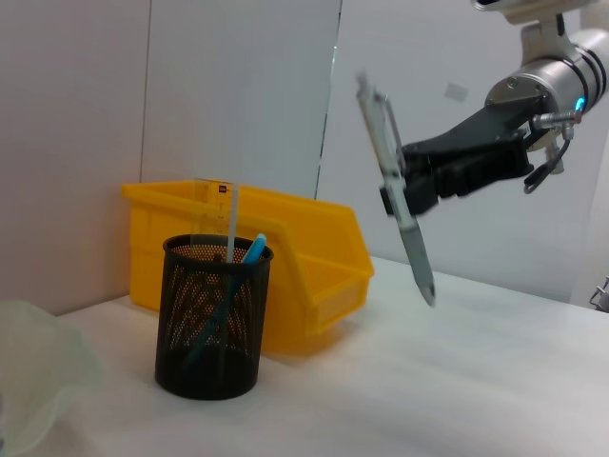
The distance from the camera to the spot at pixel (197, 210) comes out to 19.6 inches.
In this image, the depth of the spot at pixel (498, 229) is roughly 33.0 inches.
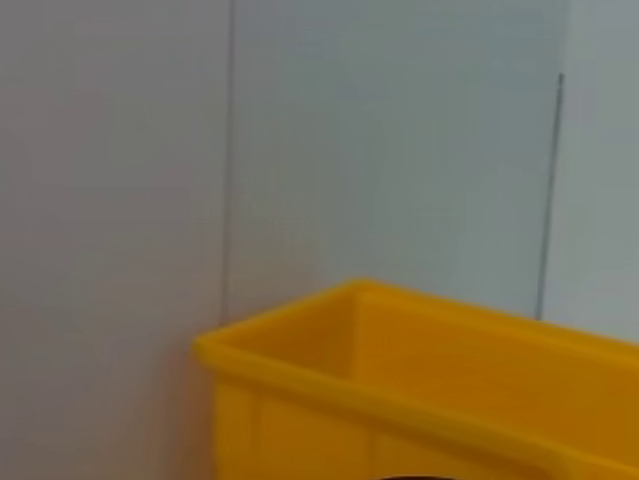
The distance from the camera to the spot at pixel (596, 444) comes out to 21.4 inches.
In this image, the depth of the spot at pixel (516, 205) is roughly 32.7 inches.
